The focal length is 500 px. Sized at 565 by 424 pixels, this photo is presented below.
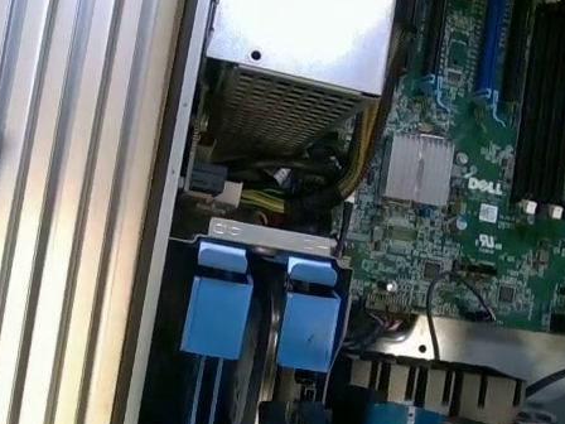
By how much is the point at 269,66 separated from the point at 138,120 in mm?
177

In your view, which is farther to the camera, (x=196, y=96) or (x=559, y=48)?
(x=559, y=48)

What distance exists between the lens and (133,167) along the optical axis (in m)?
0.32

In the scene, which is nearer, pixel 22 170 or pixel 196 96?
pixel 196 96

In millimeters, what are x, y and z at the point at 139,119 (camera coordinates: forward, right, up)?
(318, -93, 60)

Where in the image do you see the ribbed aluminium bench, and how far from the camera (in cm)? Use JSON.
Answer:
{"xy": [66, 168], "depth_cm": 30.7}

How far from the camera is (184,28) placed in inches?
6.22

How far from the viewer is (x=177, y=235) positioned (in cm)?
17.9

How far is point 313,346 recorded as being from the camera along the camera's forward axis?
173 mm

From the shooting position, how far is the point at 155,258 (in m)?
0.15

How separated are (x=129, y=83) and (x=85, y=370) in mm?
186

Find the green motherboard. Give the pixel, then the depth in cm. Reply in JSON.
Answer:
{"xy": [482, 168], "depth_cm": 34.5}

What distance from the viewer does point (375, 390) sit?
238mm

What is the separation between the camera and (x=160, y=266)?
5.91 inches

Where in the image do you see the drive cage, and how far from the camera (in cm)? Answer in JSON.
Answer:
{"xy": [273, 240], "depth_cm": 17.3}

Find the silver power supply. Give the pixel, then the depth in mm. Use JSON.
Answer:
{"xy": [303, 4], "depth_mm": 169}

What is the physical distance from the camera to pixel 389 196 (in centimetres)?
31.9

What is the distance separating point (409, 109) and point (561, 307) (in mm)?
176

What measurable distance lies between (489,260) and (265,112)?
210 mm

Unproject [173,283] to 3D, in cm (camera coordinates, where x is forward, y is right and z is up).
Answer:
(17.3, -3.9, -2.5)

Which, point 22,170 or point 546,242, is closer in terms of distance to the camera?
point 22,170
